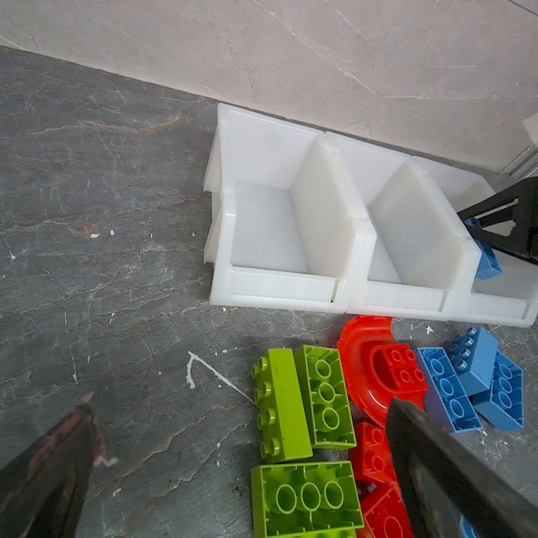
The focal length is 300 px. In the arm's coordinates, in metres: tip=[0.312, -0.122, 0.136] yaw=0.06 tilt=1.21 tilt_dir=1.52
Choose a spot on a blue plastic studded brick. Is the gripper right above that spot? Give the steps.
Blue plastic studded brick: pixel (450, 411)
Spot straight below the gripper: (185, 486)
Gap right in the picture ≈ 0.206 m
Gap up in the picture ≈ 0.048 m
Picture right, in the arm's axes = (cos(yaw), sin(yaw)) = (cos(0.06), sin(0.06)) = (0.998, 0.060)
Picture up, in the arm's axes = (-sin(yaw), cos(yaw)) = (-0.060, 0.998)
Move = gap right × picture right + gap up × picture up = 0.206 × (0.998, 0.060) + 0.048 × (-0.060, 0.998) = (0.203, 0.060) m
New position = tip + move = (0.312, -0.122) + (0.203, 0.060) = (0.515, -0.062) m
Length of the move = √(0.203² + 0.060²) = 0.212 m
Lined up (within 0.02 m)? 0.212 ≥ 0.02, so no
